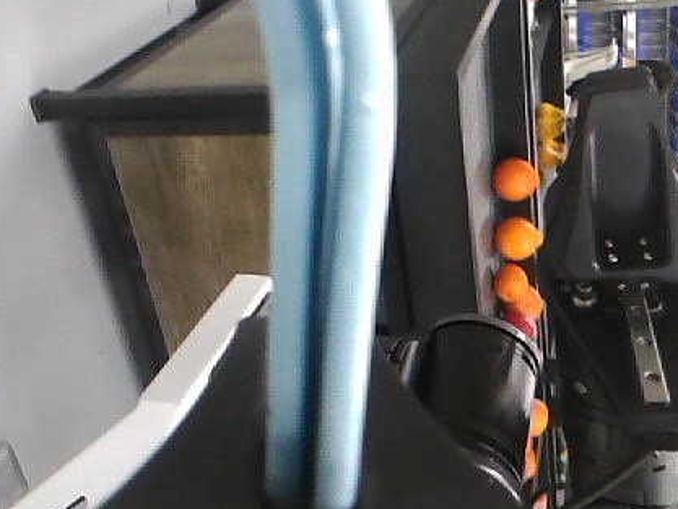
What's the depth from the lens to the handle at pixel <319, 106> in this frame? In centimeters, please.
Around 7.6 centimetres
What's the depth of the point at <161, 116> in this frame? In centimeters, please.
Around 111.1 centimetres
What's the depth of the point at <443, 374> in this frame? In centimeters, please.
Around 37.0 centimetres
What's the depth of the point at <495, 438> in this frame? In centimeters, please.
Around 34.5 centimetres
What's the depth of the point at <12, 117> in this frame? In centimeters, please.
Around 113.4 centimetres
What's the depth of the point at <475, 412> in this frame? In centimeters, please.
Around 34.7 centimetres
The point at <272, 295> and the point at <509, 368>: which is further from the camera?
The point at <509, 368>
